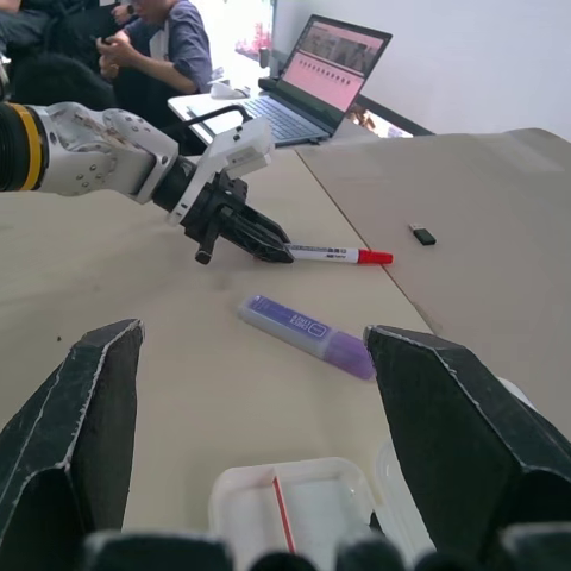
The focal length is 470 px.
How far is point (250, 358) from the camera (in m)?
0.342
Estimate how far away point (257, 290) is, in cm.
40.2
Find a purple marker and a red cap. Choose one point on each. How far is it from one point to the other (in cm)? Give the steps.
Purple marker: pixel (311, 336), depth: about 33.9 cm
Red cap: pixel (369, 256), depth: about 42.6 cm
Gap in the image plane: about 9.4 cm
Depth gap = 42.6 - 33.9 = 8.7 cm
Distance = sqrt(gap in the image plane^2 + depth gap^2) = sqrt(9.4^2 + 8.7^2) = 12.8 cm
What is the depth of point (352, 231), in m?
0.477
